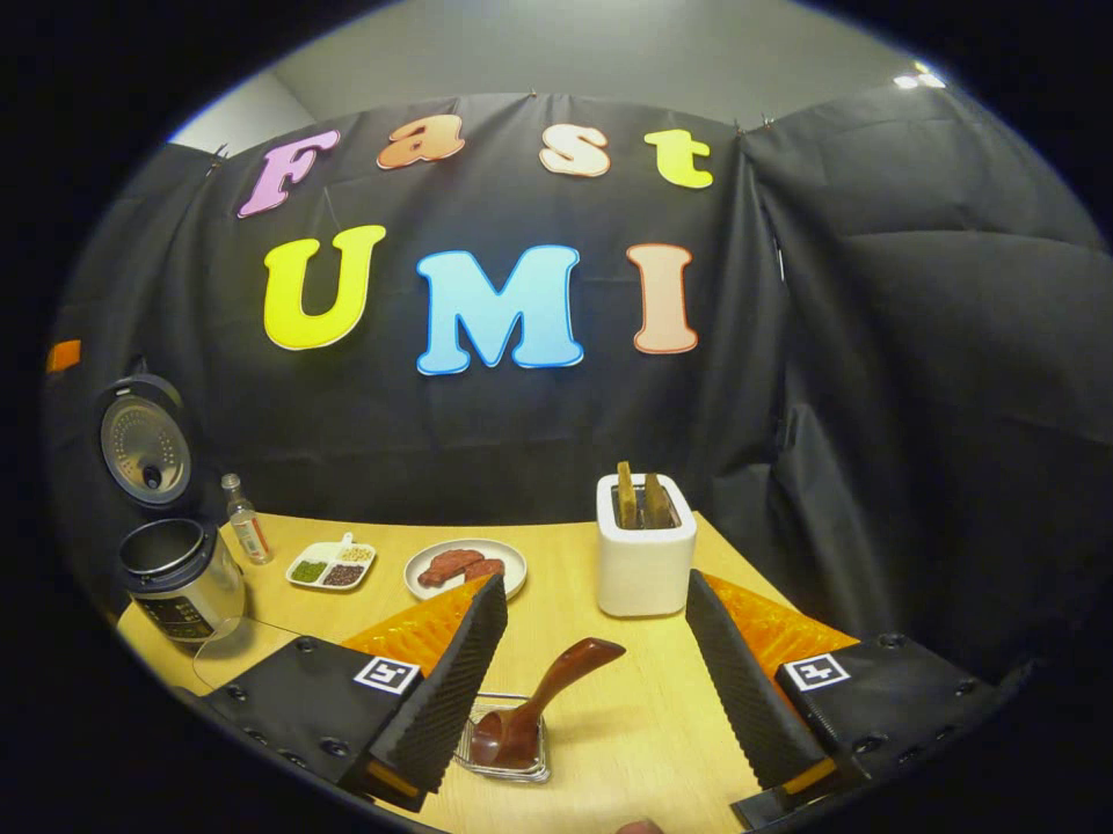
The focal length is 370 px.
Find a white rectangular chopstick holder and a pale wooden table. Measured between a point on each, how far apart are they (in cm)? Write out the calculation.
White rectangular chopstick holder: pixel (645, 562), depth ≈ 40.4 cm
Pale wooden table: pixel (593, 683), depth ≈ 31.8 cm
Difference across the image ≈ 15.7 cm
Depth difference = 40.4 - 31.8 = 8.6 cm
Straight-line distance = sqrt(difference across the image^2 + depth difference^2) = sqrt(15.7^2 + 8.6^2) = 17.9 cm
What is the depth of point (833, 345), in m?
0.68
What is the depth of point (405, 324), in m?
0.70
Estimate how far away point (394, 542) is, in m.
0.62
